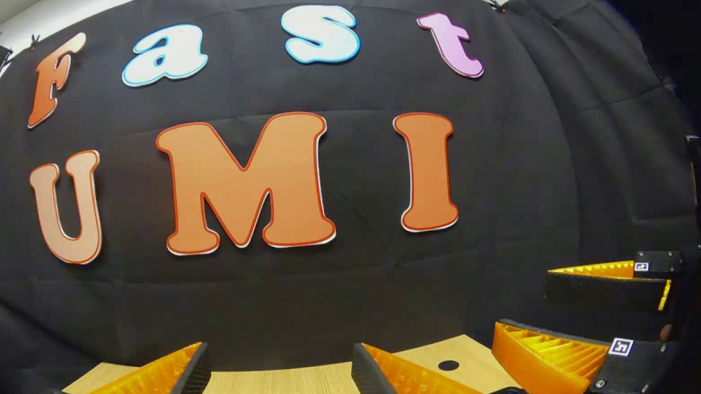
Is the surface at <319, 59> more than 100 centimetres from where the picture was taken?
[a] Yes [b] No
b

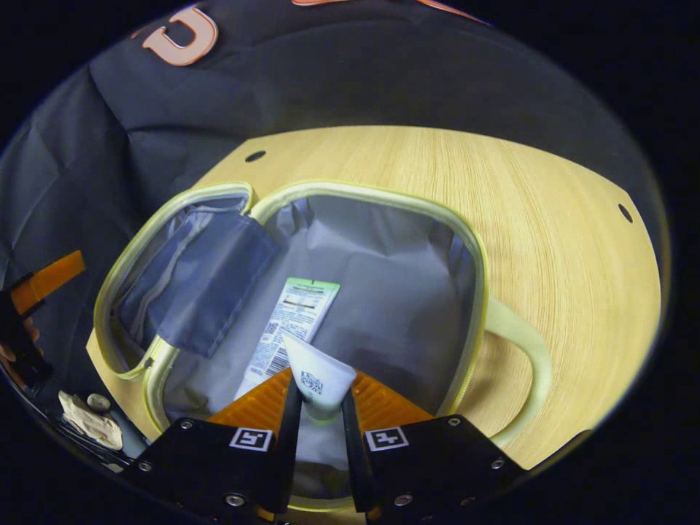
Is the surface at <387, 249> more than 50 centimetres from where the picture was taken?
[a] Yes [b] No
b

